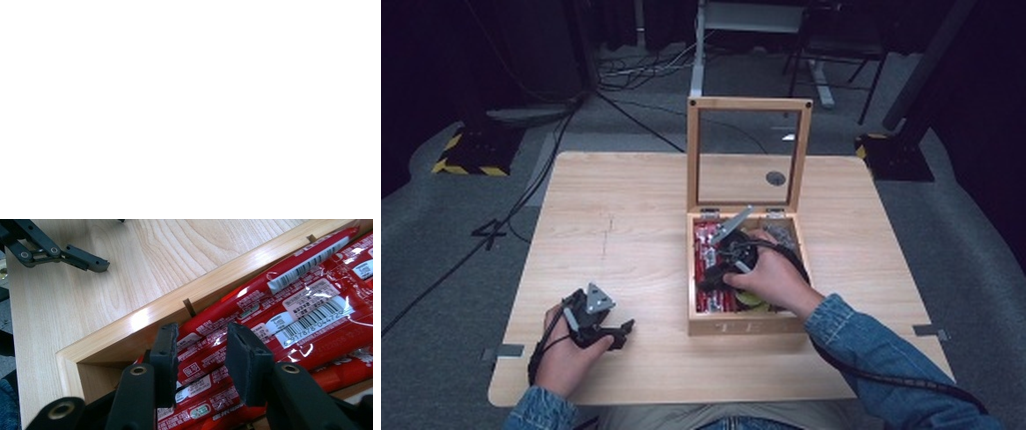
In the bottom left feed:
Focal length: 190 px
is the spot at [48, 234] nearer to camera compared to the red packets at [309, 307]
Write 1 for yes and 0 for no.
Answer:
0
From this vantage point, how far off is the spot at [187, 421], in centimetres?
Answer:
11.2 centimetres
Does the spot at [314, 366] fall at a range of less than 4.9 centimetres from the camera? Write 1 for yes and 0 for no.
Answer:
0
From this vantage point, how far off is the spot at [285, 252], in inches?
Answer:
3.7 inches
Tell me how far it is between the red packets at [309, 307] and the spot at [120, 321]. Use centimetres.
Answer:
9.6 centimetres
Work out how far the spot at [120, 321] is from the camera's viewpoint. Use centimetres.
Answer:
10.3 centimetres
